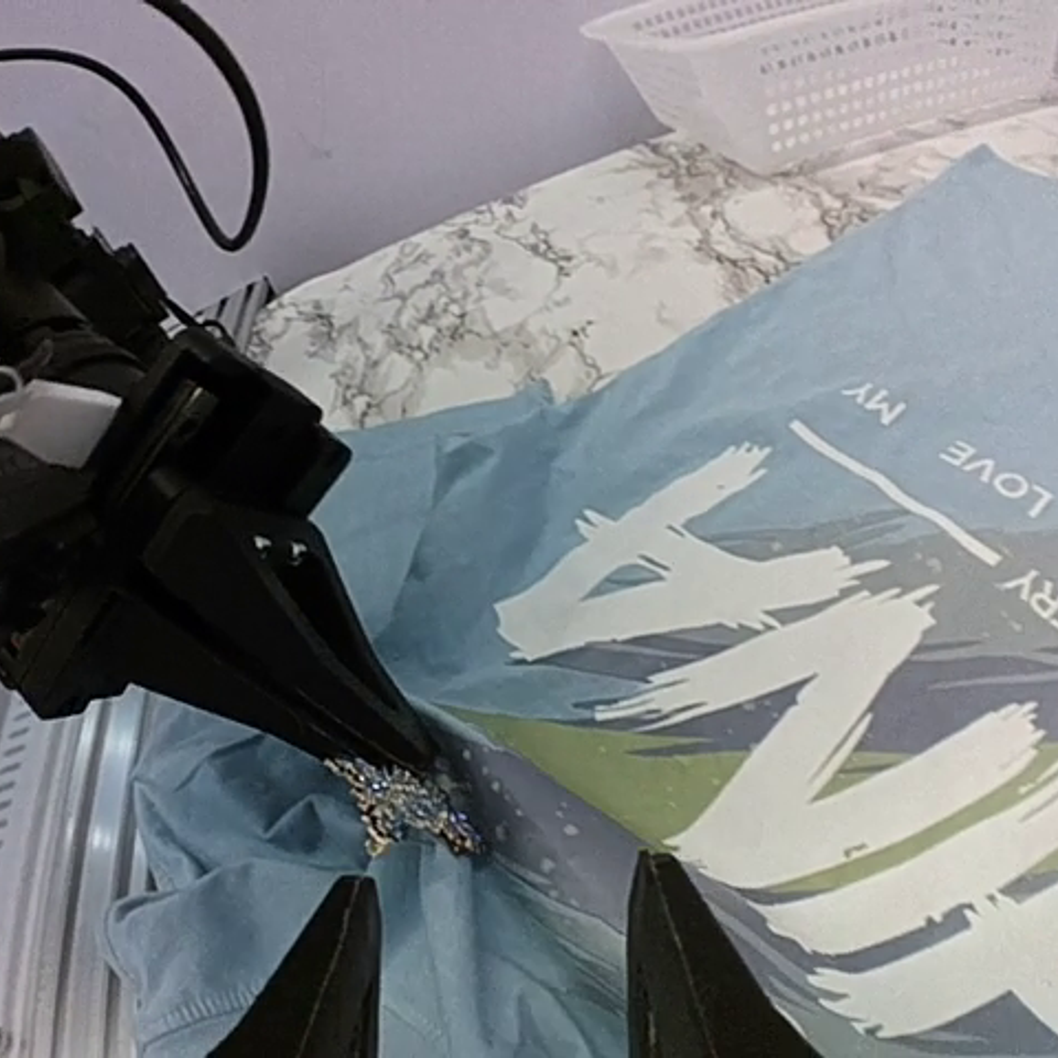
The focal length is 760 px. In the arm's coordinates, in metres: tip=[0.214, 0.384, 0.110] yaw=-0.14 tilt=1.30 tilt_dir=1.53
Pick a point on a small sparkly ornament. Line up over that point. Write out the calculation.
Small sparkly ornament: pixel (400, 803)
Spot straight below the gripper: (624, 1014)
Offset right in the image ≈ -0.035 m
Offset up in the image ≈ 0.042 m
Image right, in the arm's axes = (cos(yaw), sin(yaw)) = (cos(-0.14), sin(-0.14)) = (0.990, -0.140)
Image up, in the arm's axes = (-sin(yaw), cos(yaw)) = (0.140, 0.990)
Move = offset right × image right + offset up × image up = -0.035 × (0.990, -0.140) + 0.042 × (0.140, 0.990) = (-0.029, 0.046) m
Target = tip + move = (0.214, 0.384) + (-0.029, 0.046) = (0.185, 0.430) m
Length of the move = √((-0.029)² + 0.046²) = 0.054 m
Already lined up (within 0.02 m)? 0.054 ≥ 0.02, so no
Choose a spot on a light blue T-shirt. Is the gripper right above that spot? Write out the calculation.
Light blue T-shirt: pixel (816, 611)
Spot straight below the gripper: (624, 1014)
Offset right in the image ≈ 0.074 m
Offset up in the image ≈ 0.105 m
Image right, in the arm's axes = (cos(yaw), sin(yaw)) = (cos(-0.14), sin(-0.14)) = (0.990, -0.140)
Image up, in the arm's axes = (-sin(yaw), cos(yaw)) = (0.140, 0.990)
Move = offset right × image right + offset up × image up = 0.074 × (0.990, -0.140) + 0.105 × (0.140, 0.990) = (0.088, 0.094) m
Target = tip + move = (0.214, 0.384) + (0.088, 0.094) = (0.302, 0.478) m
Length of the move = √(0.088² + 0.094²) = 0.129 m
Lined up (within 0.02 m)? 0.129 ≥ 0.02, so no
